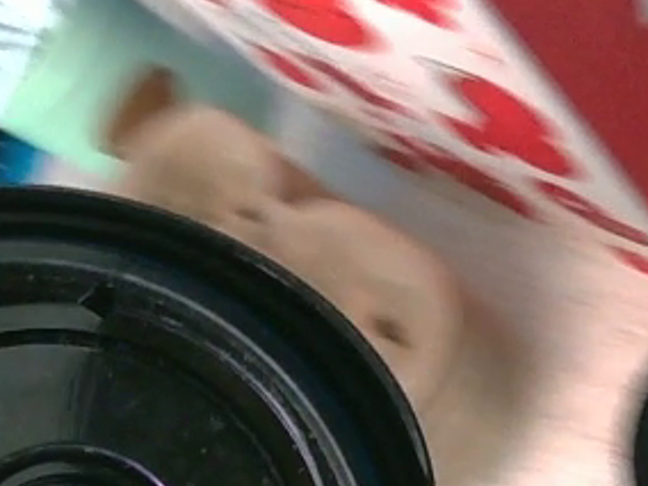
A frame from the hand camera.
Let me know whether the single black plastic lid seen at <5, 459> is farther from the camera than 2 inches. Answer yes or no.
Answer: yes
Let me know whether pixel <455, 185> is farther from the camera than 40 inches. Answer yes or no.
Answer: no
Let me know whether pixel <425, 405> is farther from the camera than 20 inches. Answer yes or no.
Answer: no
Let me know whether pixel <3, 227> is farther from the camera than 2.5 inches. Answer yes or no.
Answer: yes
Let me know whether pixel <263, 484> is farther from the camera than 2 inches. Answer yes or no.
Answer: yes
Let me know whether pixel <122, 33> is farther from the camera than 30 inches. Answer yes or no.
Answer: no
